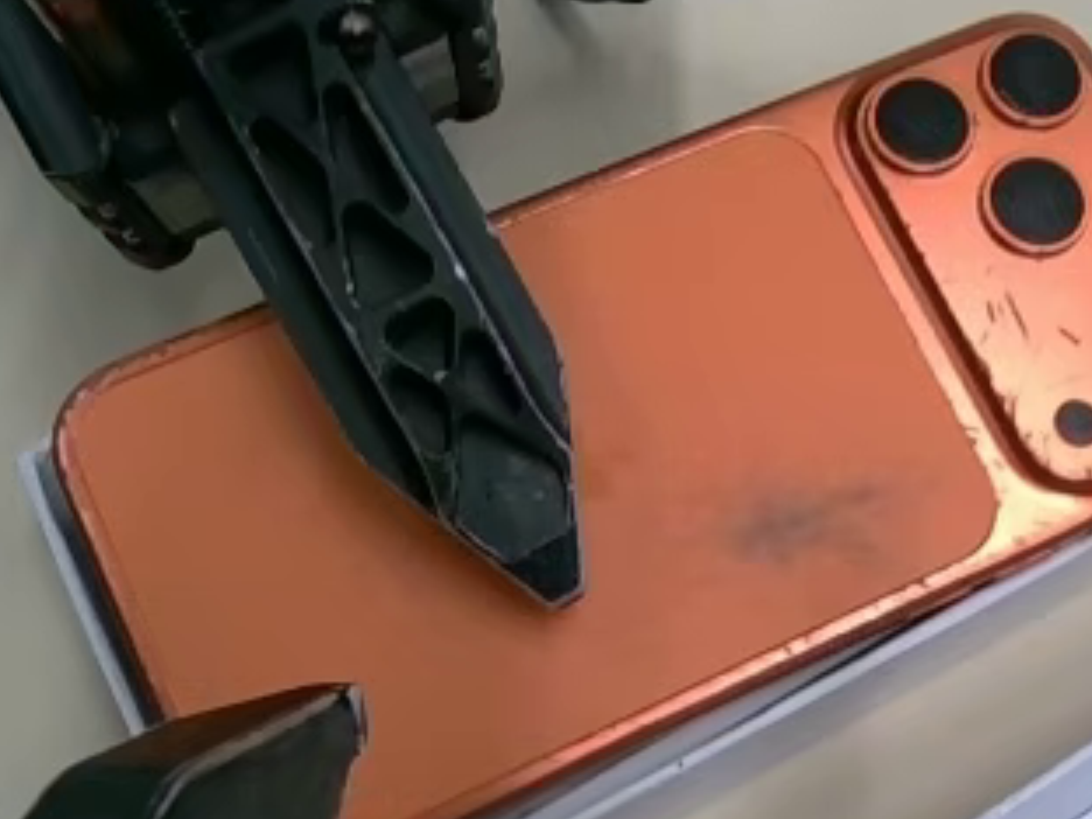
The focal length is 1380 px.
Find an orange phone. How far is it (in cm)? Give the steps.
Location: (901, 323)
Edge pixels: (552, 195), (773, 675)
Span in the image = √((773 − 552)² + (675 − 195)²) = 528 px
True span ≈ 7.4 cm
Depth = focal length × true span ÷ span in the image = 1380 × 7.4 ÷ 528 = 19.3 cm
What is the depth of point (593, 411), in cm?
18.5
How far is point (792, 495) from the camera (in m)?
0.187
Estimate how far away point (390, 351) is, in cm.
15.1
